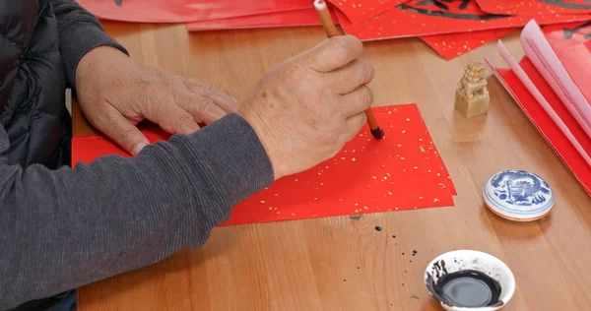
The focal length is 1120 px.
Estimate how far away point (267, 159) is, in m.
1.155
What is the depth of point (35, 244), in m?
1.056
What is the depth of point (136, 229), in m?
1.092
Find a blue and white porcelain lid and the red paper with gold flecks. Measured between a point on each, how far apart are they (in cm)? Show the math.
Blue and white porcelain lid: at (518, 195), depth ≈ 119.2 cm
Red paper with gold flecks: at (338, 175), depth ≈ 127.1 cm
Gap in the image plane ≈ 19.1 cm
Depth gap = 127.1 - 119.2 = 7.9 cm
Distance = √(gap in the image plane² + depth gap²) = √(19.1² + 7.9²) = 20.7 cm
